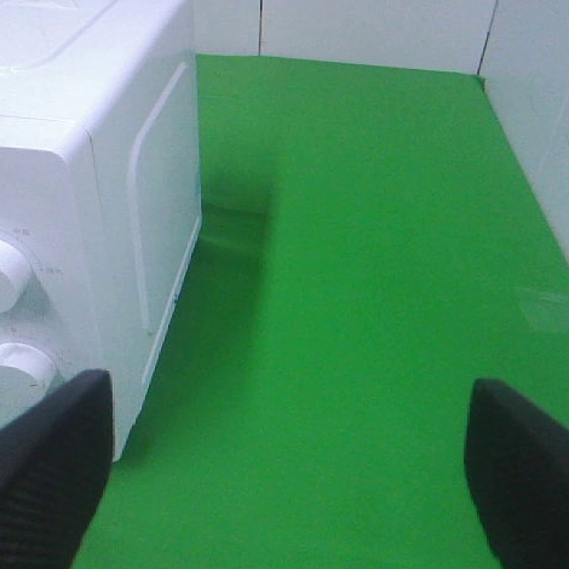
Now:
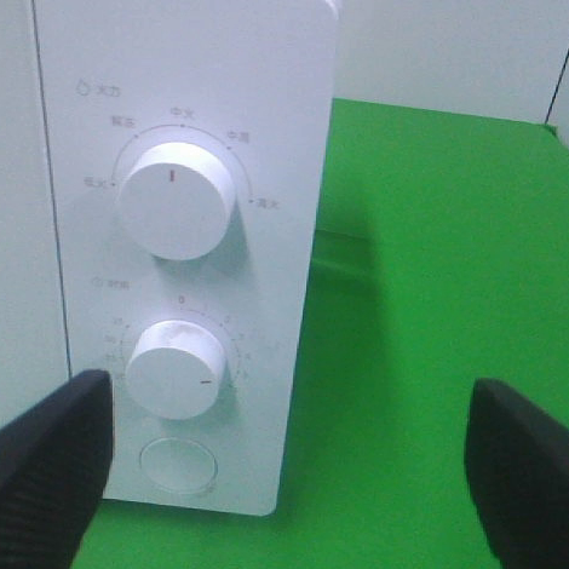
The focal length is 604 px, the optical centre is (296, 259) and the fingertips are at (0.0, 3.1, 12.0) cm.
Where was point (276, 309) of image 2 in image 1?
[80, 334]
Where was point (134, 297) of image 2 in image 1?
out of view
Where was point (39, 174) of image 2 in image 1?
out of view
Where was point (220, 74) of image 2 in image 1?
out of view
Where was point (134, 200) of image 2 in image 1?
out of view
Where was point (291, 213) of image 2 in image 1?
[72, 276]
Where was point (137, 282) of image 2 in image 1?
out of view
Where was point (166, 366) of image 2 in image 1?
[4, 377]
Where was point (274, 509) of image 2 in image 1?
[124, 454]
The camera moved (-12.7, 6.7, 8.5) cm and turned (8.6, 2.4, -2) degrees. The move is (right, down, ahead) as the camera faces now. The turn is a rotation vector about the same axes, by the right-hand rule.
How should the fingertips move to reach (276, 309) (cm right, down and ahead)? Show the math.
In image 1: (80, 334)
Lens distortion: small
Without the rotation = (80, 334) rotated by (-8.6, -2.4, 2) degrees = (40, 422)
Parallax in x = 40 - 276 = -236 px
Pixels from centre = 40 - 296 = -256 px
Depth = (focal length × move right - pixels from centre × move ahead) / parallax = (604 × (-12.7) - (-256) × 8.5) / (-236) = (-7670.8 - (-2176)) / (-236) = -5494.8 / (-236) = 23.3 cm
Right of the camera = (x - centre x) × depth / focal length = (276 - 296) × 23.3 / 604 = -0.8 cm
Down from the camera = (y - centre y) × depth / focal length = (309 - 259) × 23.3 / 604 = 1.9 cm
Offset = (right, down, depth) - fingertips = (-0.8, 1.9, 23.3) - (0.0, 3.1, 12.0) = (-0.8, -1.2, 11.3) cm
Would the fingertips close on that exact spot? no
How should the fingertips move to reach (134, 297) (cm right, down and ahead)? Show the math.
In image 1: out of view, so can't triangulate
Depth ≈ 23.4 cm
Right of the camera = (x - centre x) × depth / focal length = (134 - 296) × 23.4 / 604 = -6.3 cm
Down from the camera = (y - centre y) × depth / focal length = (297 - 259) × 23.4 / 604 = 1.5 cm
Offset = (right, down, depth) - fingertips = (-6.3, 1.5, 23.4) - (0.0, 3.1, 12.0) = (-6.3, -1.6, 11.4) cm
Would the fingertips close on that exact spot? no
